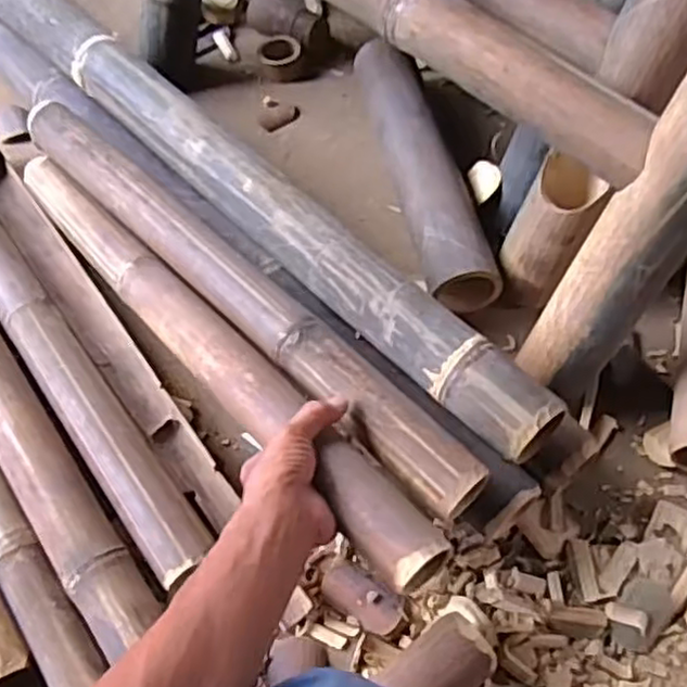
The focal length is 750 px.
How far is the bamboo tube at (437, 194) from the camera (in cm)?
83.2
